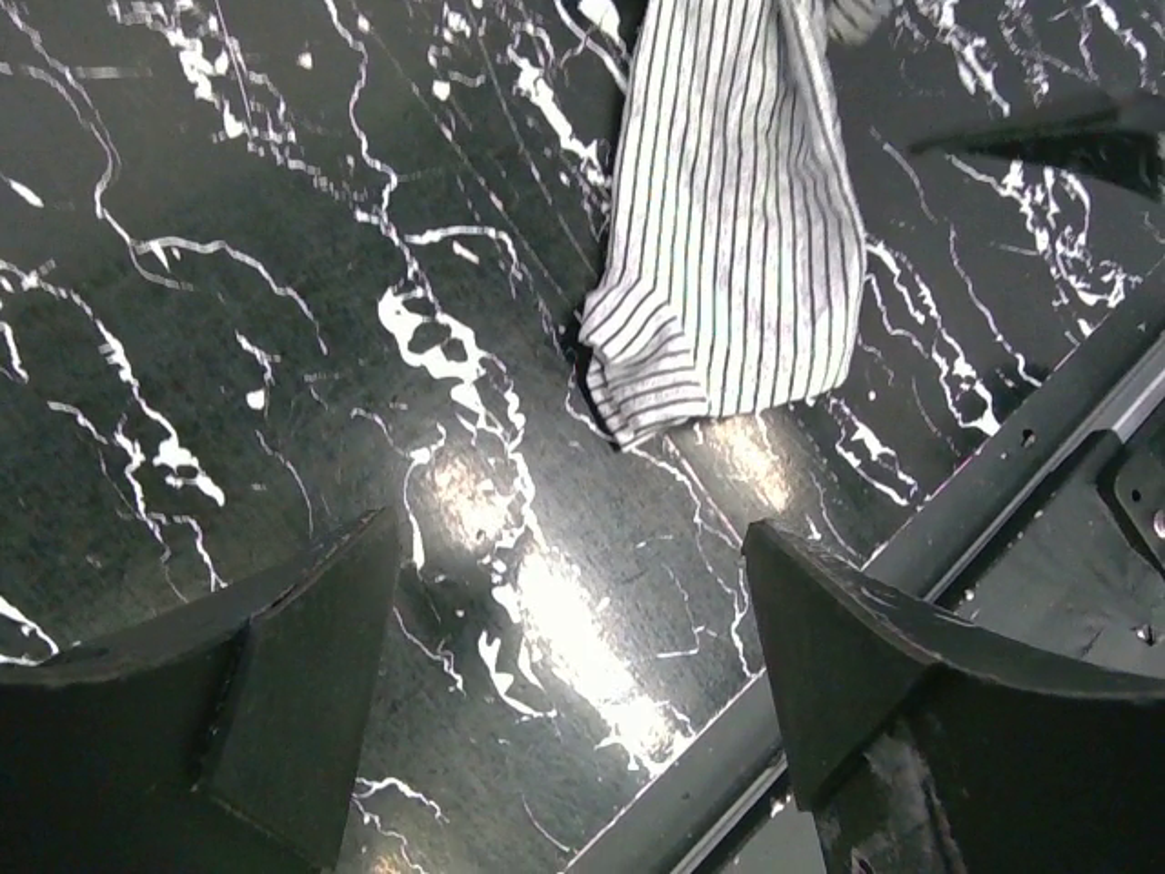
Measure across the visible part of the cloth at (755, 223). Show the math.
True span ≈ 9.3 cm
Edges: (614, 209), (862, 234)
Span in pixels = sqrt((862 - 614)^2 + (234 - 209)^2) = 249 px
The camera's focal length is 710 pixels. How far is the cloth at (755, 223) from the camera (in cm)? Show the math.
Distance from the camera = focal length * true span / span in pixels = 710 * 9.3 / 249 = 26.5 cm
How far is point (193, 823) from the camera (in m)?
0.07
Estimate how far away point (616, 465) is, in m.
0.27
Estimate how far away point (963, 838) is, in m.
0.07
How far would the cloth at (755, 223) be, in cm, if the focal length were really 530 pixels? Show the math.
Distance from the camera = focal length * true span / span in pixels = 530 * 9.3 / 249 = 19.8 cm
